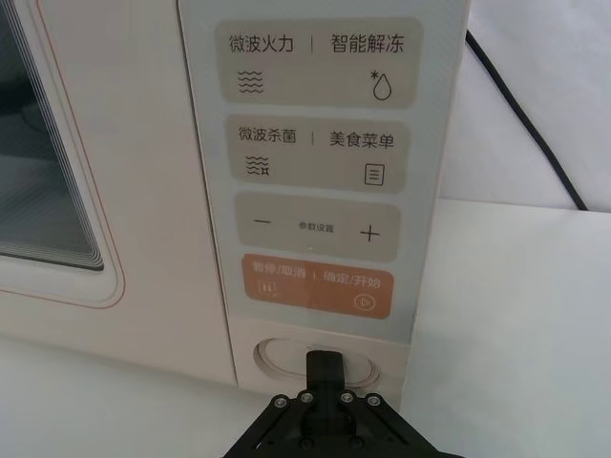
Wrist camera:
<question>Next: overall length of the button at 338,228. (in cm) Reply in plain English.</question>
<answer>End to end, the button at 338,228 spans about 5.9 centimetres.</answer>
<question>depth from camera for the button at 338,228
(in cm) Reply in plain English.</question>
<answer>The button at 338,228 lies at roughly 13.1 centimetres from the camera.</answer>
